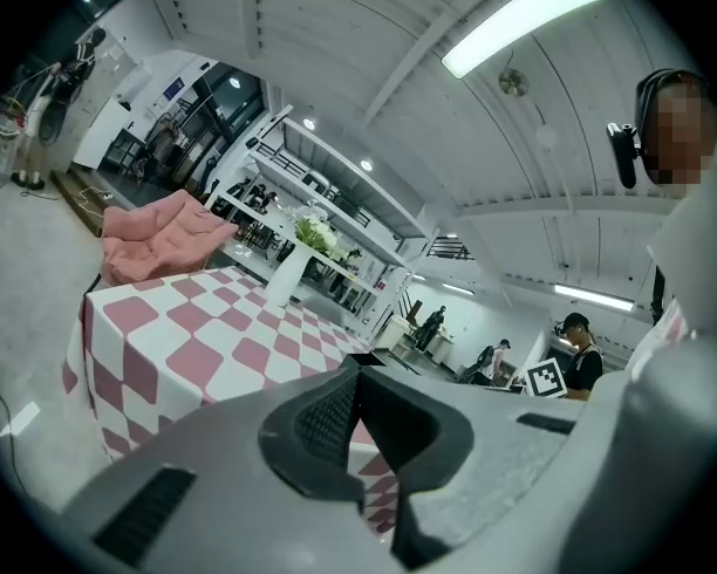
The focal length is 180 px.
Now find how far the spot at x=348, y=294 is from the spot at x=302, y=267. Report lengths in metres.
approximately 4.253 m
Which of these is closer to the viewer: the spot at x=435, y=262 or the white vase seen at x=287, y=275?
the white vase seen at x=287, y=275
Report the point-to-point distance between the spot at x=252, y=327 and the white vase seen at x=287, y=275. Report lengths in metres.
approximately 0.256 m
